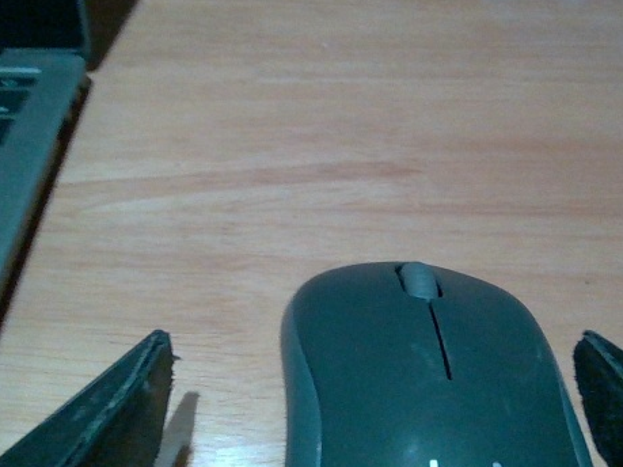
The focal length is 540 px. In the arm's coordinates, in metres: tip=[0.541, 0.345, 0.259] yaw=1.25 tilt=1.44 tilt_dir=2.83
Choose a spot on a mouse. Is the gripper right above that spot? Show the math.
Mouse: at (433, 431)
Where the gripper would land: (366, 361)
Gap right in the picture ≈ 0.010 m
Gap up in the picture ≈ -0.015 m
Picture right, in the arm's axes = (cos(yaw), sin(yaw)) = (cos(1.25), sin(1.25)) = (0.315, 0.949)
Picture up, in the arm's axes = (-sin(yaw), cos(yaw)) = (-0.949, 0.315)
Move = gap right · picture right + gap up · picture up = 0.010 · (0.315, 0.949) + (-0.015) · (-0.949, 0.315) = (0.017, 0.005) m
New position = tip + move = (0.541, 0.345) + (0.017, 0.005) = (0.558, 0.350) m
Length of the move = √(0.017² + 0.005²) = 0.018 m
Lined up (within 0.02 m)? 0.018 < 0.02, so yes
